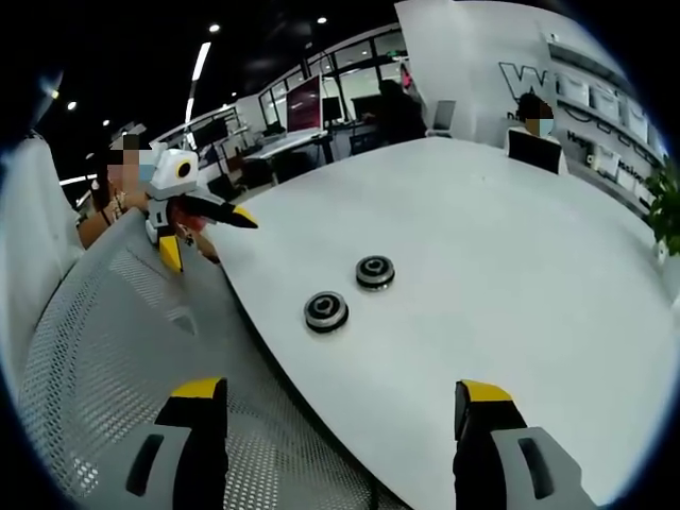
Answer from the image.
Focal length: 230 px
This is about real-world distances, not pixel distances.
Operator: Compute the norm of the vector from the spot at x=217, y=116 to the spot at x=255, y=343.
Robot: 5574 mm
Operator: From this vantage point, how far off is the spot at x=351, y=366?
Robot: 183 mm
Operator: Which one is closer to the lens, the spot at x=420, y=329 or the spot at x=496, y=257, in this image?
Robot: the spot at x=420, y=329
